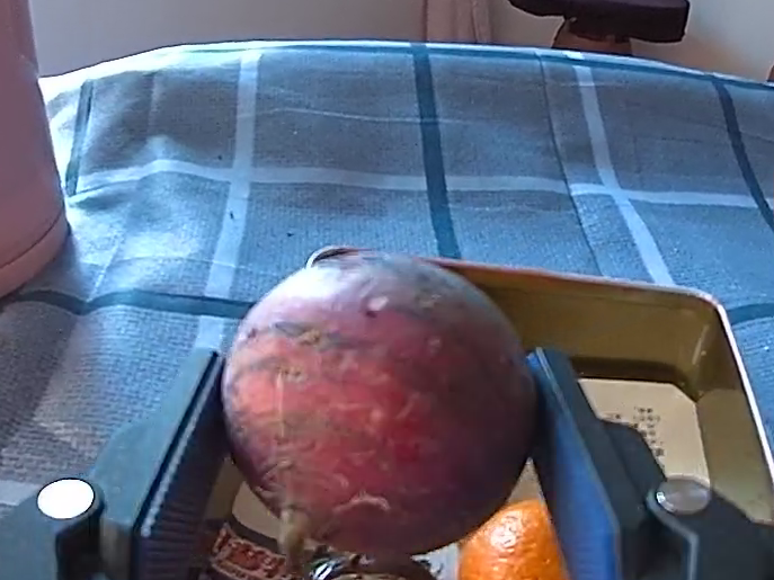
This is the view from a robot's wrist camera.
Operator: Estimate the round red-purple fruit at (379,386)'s real width, not how big it looks in the image. [cm]
Robot: 4.8
Operator: What's the depth to the round red-purple fruit at (379,386)? [cm]
Robot: 9.1
